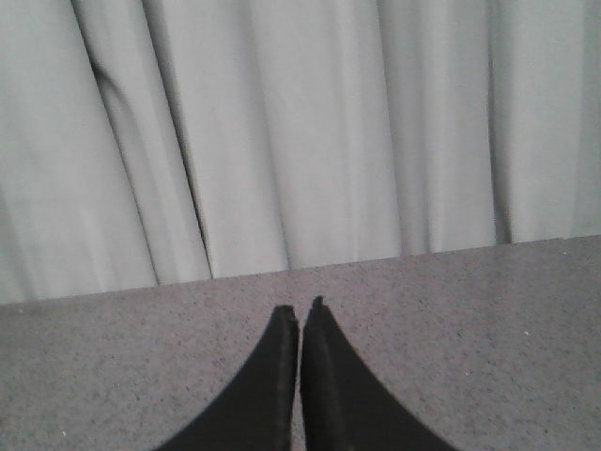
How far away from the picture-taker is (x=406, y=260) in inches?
25.11

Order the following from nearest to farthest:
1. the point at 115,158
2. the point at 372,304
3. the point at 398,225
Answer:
the point at 372,304 < the point at 115,158 < the point at 398,225

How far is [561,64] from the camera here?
0.56 meters

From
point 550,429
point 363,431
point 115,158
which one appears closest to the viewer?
point 363,431

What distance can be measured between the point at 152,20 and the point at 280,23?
14.8 cm

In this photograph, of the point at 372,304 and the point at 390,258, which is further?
the point at 390,258

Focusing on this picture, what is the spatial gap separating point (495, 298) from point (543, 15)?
335 mm

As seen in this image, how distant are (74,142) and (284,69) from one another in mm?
269

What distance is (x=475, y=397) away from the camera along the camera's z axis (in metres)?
0.39

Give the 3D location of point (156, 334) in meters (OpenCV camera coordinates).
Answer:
(-0.163, 0.143, 0.525)

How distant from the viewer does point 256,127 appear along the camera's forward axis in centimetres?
57.8

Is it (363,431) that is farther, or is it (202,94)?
(202,94)

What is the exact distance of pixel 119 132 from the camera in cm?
57.7

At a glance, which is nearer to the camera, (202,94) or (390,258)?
(202,94)

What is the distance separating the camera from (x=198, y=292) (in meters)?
0.60

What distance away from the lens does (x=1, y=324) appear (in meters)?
0.58

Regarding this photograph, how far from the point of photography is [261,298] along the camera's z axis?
57.5 cm

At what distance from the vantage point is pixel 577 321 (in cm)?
47.9

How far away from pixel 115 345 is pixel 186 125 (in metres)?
0.26

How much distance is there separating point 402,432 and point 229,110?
52.4 cm

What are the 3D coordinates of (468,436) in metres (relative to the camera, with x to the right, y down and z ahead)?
(0.127, 0.175, 0.356)

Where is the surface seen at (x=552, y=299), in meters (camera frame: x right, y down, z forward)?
(0.280, 0.103, 0.520)

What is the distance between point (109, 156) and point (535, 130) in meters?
0.54
